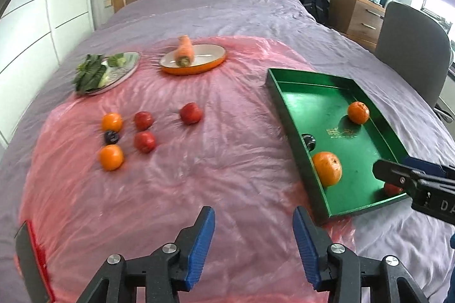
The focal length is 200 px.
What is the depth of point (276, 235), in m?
0.196
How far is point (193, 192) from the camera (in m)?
0.217
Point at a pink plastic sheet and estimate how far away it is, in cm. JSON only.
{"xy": [232, 162], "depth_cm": 24.6}
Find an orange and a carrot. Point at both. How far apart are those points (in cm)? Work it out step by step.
Orange: at (327, 165), depth ≈ 21.8 cm
Carrot: at (184, 53), depth ≈ 37.2 cm
Gap across the image ≈ 34.4 cm
Depth gap = 37.2 - 21.8 = 15.4 cm
Distance = √(gap across the image² + depth gap²) = √(34.4² + 15.4²) = 37.7 cm
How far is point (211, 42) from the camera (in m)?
0.472
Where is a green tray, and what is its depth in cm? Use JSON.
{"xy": [311, 103], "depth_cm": 34.7}
